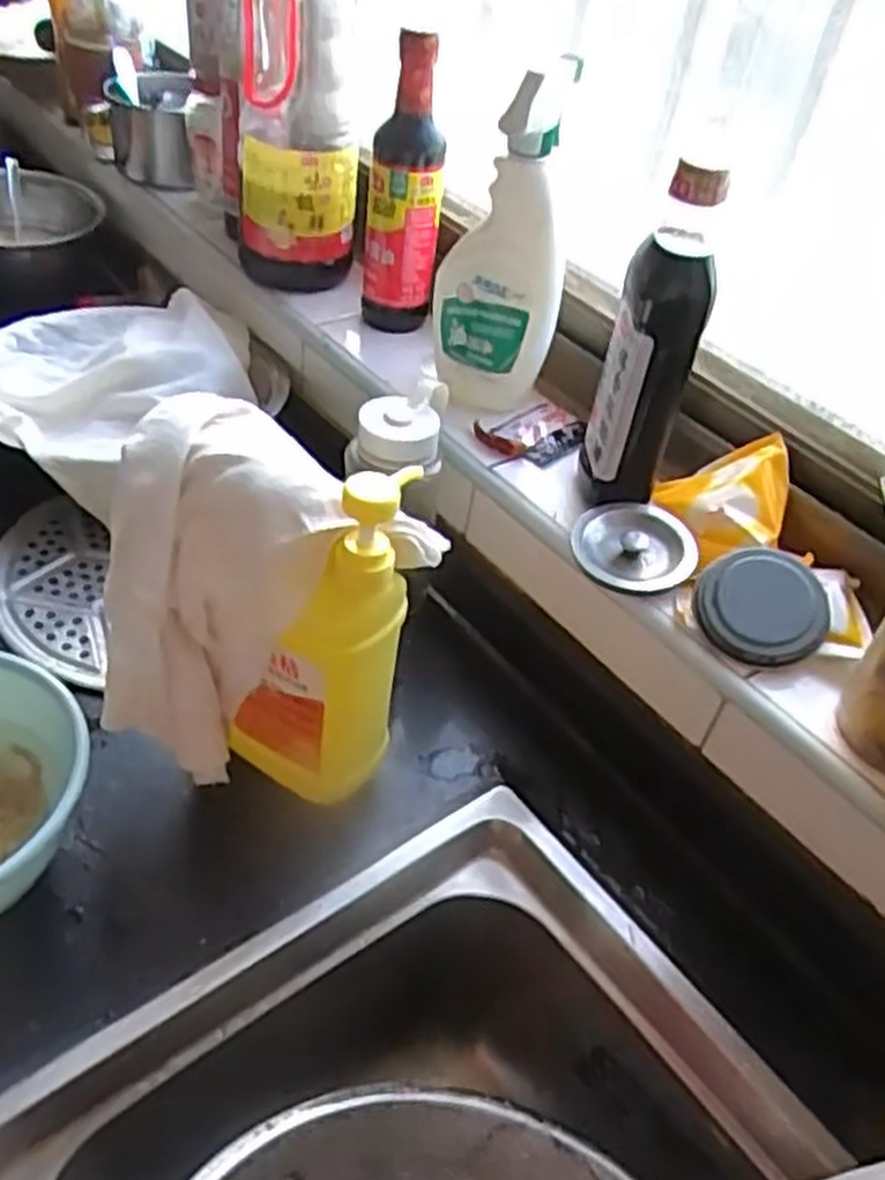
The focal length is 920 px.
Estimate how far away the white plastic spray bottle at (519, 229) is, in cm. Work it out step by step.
Edges: (530, 67), (502, 411)
Physical size ≈ 26.1 cm
Size in the image = √((530 - 502)² + (411 - 67)²) = 345 px
Depth = focal length × physical size / size in the image = 920 × 26.1 / 345 = 69.6 cm
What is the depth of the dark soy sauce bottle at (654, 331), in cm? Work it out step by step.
Edges: (700, 163), (612, 503)
Physical size ≈ 23.5 cm
Size in the image = √((700 - 612)² + (503 - 163)²) = 351 px
Depth = focal length × physical size / size in the image = 920 × 23.5 / 351 = 61.6 cm
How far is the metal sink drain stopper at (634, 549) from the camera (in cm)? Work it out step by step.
Edges: (571, 549), (698, 549)
Physical size ≈ 8.9 cm
Size in the image = 698 - 571 = 127 px
Depth = focal length × physical size / size in the image = 920 × 8.9 / 127 = 64.5 cm
